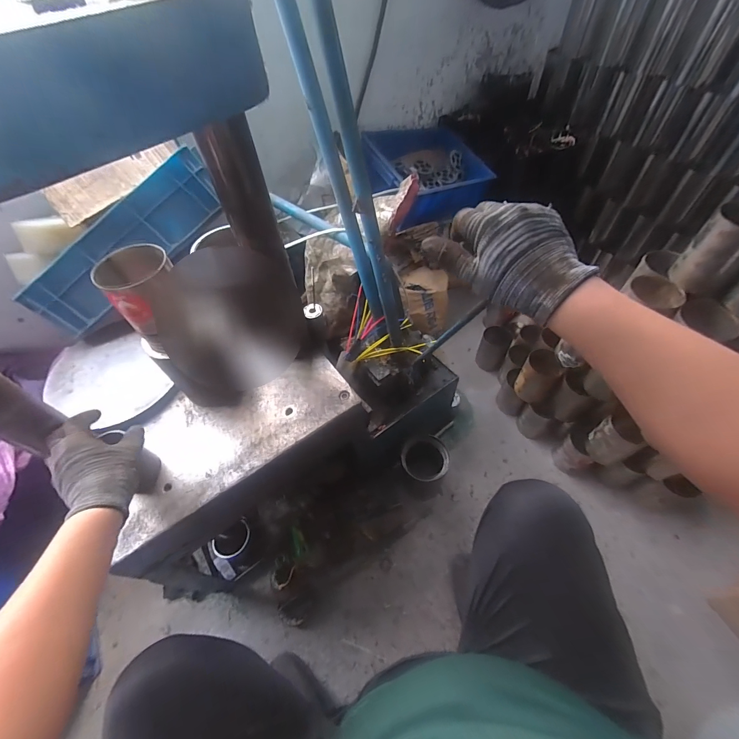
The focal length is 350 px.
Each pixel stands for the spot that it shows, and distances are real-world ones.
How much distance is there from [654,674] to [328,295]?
1.06 meters

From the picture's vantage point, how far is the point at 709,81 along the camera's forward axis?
92.2cm

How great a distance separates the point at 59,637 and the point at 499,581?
1.629 feet

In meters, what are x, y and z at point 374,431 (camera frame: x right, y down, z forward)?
(0.012, 0.143, 0.801)

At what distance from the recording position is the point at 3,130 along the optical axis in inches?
9.92

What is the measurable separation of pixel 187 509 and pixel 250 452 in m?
0.12

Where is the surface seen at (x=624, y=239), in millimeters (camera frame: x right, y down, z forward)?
(911, -464, 1243)

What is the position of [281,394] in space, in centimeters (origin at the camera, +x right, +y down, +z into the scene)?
(-16.4, 4.6, 65.1)

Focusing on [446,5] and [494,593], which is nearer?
[494,593]

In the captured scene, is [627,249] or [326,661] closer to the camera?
[326,661]

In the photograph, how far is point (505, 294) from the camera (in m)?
0.33

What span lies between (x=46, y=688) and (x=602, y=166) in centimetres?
169.3

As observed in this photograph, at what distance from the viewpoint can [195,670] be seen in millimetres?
421

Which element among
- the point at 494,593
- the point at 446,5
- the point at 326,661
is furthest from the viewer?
the point at 446,5

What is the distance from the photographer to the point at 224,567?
0.85m

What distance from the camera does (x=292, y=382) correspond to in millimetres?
667

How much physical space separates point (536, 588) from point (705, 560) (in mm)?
636

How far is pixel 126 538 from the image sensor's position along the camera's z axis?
0.53 metres

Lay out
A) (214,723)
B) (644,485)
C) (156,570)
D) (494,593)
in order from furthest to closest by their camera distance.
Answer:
(644,485) > (156,570) > (494,593) > (214,723)

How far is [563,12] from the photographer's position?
120.7 centimetres

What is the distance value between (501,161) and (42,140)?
1.31 metres

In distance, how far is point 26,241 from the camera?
71.5 cm

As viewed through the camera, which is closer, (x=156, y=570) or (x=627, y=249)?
(x=156, y=570)
